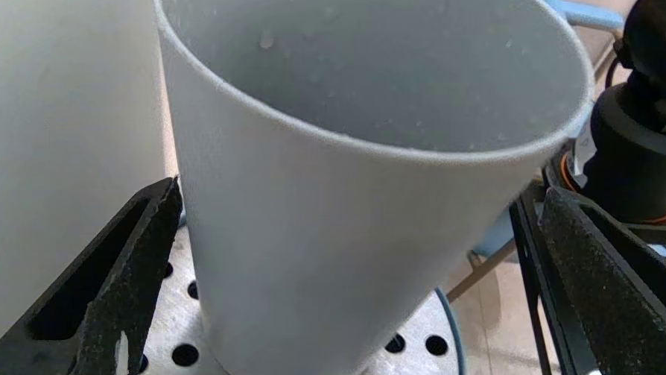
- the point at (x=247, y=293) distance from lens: 9.9 cm
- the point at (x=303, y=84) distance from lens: 11.7 cm
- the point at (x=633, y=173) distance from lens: 33.4 cm
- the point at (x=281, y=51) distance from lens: 11.1 cm
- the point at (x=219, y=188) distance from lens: 8.1 cm
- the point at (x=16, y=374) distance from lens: 6.8 cm
